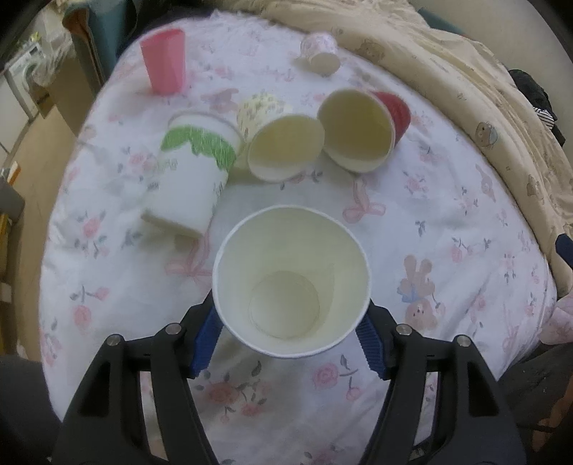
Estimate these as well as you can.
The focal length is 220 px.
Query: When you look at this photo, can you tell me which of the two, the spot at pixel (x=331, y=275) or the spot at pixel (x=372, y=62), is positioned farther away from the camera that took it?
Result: spot at pixel (x=372, y=62)
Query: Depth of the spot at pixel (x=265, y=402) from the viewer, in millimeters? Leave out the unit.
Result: 124
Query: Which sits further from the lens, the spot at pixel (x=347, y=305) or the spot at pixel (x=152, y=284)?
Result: spot at pixel (x=152, y=284)
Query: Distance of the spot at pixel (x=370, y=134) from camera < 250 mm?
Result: yes
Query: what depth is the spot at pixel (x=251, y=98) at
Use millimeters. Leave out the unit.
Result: 180
